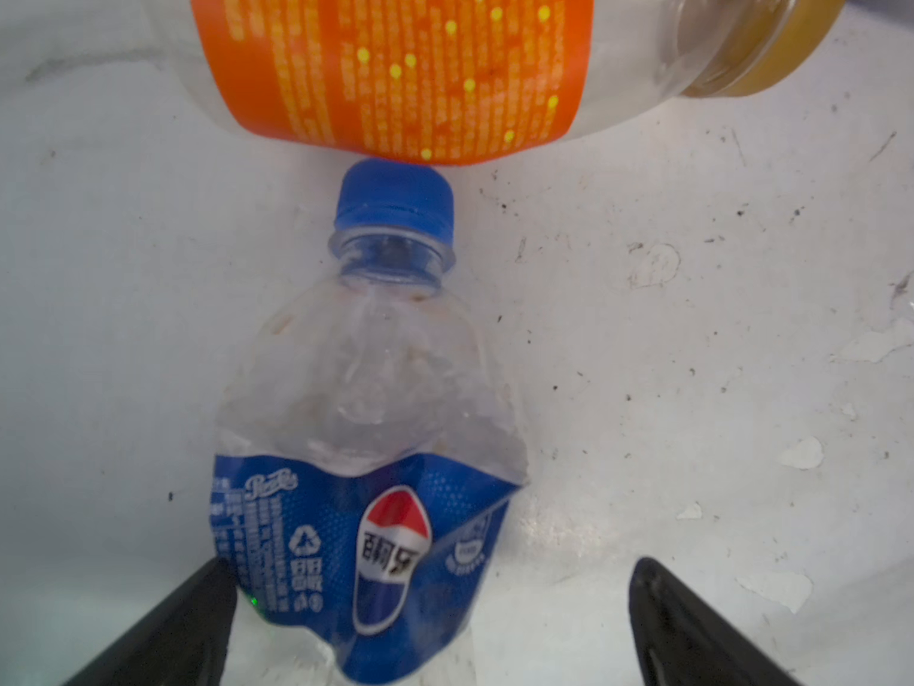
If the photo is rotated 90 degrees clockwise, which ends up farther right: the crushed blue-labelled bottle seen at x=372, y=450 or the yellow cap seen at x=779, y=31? the yellow cap
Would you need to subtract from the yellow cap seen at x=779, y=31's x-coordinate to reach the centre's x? yes
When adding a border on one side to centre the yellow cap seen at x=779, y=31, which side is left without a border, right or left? left
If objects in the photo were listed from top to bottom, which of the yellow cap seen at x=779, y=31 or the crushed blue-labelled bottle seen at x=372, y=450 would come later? the crushed blue-labelled bottle
